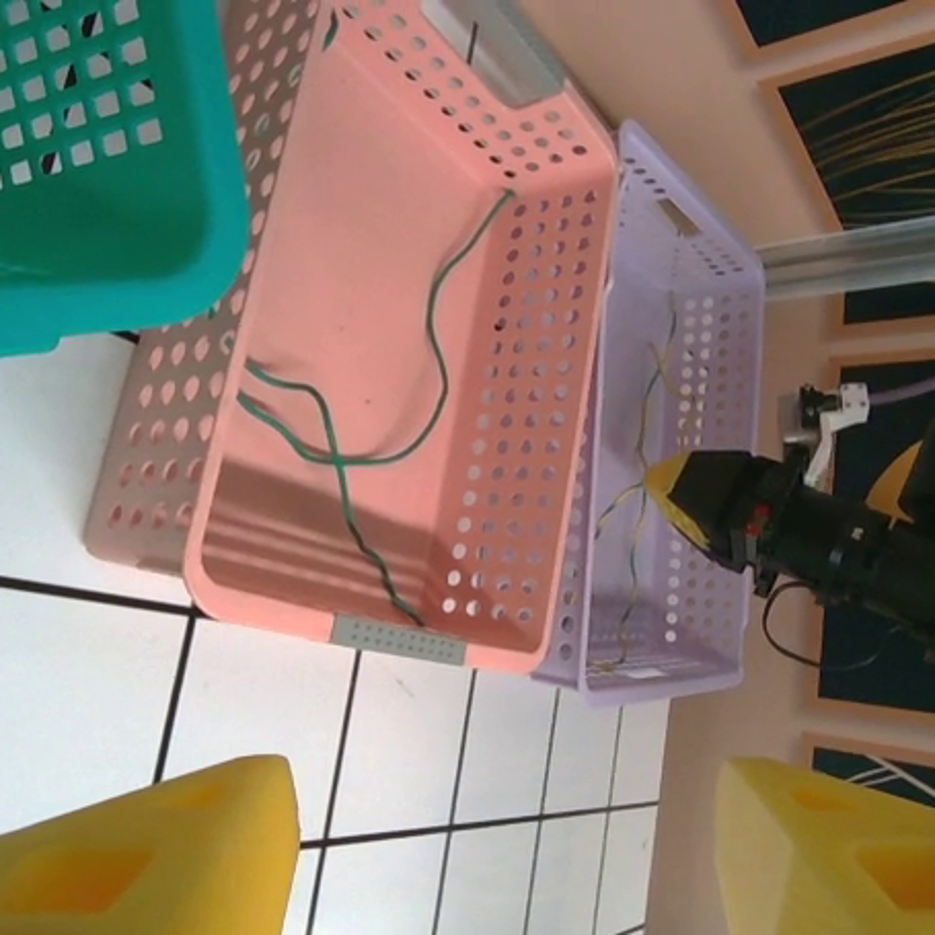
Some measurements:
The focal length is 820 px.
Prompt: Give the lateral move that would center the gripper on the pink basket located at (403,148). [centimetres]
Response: 5.1 cm to the left

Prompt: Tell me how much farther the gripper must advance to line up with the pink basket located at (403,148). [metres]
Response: 0.398 m

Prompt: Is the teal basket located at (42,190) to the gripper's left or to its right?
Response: left

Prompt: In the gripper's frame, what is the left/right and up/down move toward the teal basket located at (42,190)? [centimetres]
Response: 14.0 cm to the left, 4.7 cm up

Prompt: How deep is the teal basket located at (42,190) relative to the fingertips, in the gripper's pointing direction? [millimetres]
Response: 192 mm

